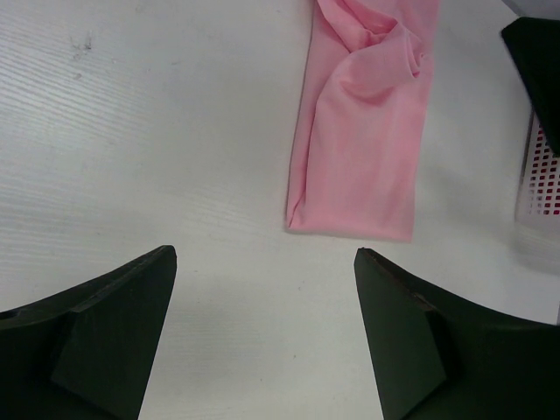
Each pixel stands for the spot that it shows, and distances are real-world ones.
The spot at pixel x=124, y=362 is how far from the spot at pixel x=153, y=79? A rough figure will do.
Approx. 22 centimeters.
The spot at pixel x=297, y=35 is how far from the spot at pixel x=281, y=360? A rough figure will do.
Approx. 31 centimeters.
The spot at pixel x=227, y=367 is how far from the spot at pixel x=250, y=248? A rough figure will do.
Approx. 11 centimeters.
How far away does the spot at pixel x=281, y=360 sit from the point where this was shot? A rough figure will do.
Approx. 33 centimeters.
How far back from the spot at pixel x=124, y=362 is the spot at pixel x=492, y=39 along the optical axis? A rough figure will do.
Approx. 37 centimeters.
